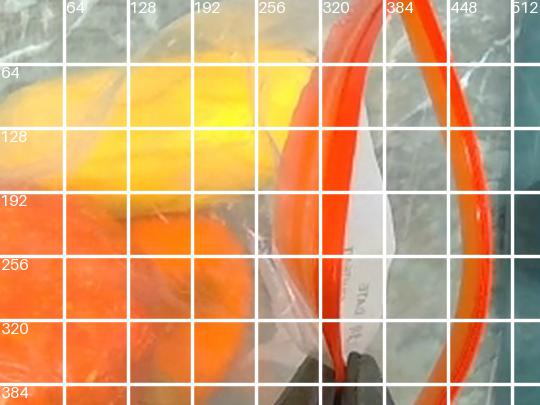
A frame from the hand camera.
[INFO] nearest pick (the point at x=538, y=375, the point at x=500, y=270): the point at x=538, y=375
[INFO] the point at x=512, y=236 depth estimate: 414 millimeters
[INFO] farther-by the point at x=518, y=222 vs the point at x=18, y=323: 198 millimeters
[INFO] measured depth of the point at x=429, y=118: 423 millimeters
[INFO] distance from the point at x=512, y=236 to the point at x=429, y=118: 81 millimeters
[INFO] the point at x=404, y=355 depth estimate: 392 millimeters
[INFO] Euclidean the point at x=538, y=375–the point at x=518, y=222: 94 millimeters
